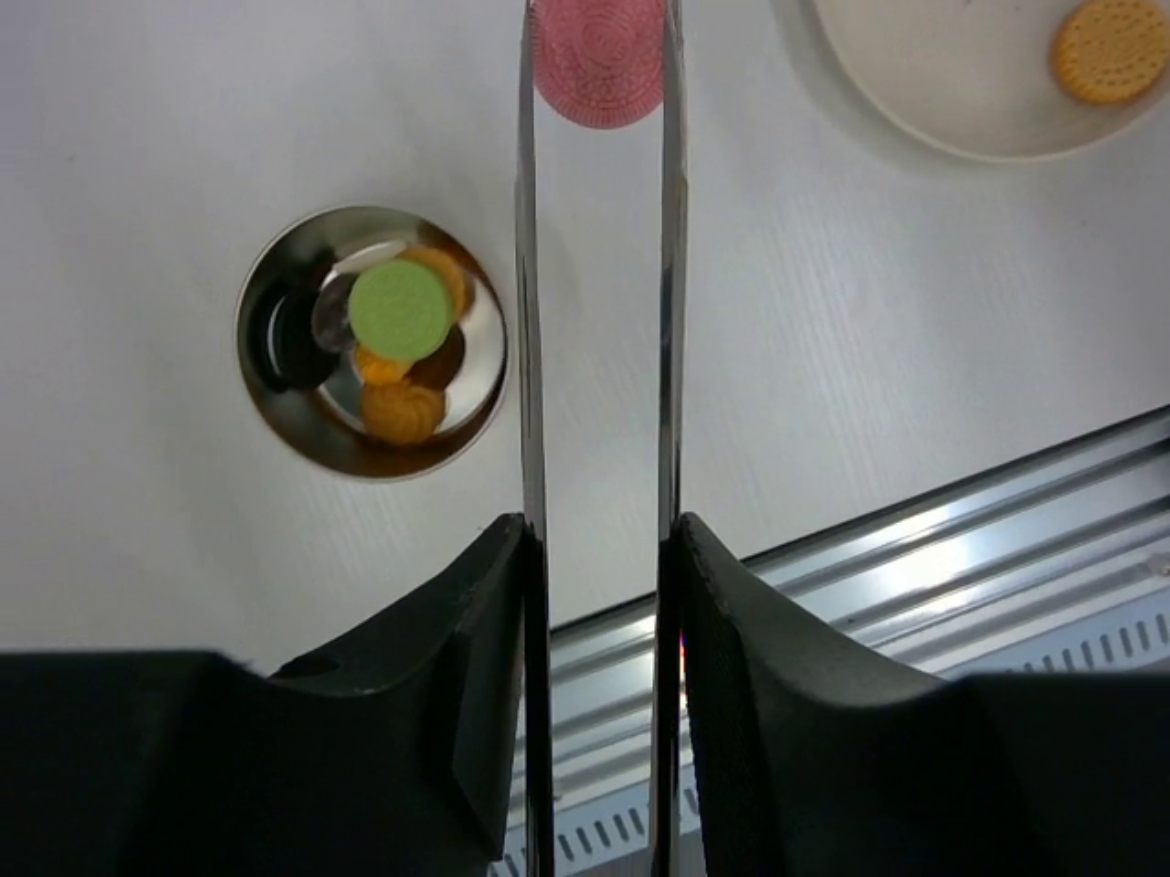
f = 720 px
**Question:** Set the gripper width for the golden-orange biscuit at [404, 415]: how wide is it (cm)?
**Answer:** 4.0 cm

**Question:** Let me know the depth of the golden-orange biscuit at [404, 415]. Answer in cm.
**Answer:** 34.1 cm

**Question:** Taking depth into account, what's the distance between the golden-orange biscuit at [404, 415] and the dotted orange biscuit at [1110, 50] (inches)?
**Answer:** 14.4 in

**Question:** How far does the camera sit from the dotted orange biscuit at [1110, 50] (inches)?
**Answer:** 12.7 in

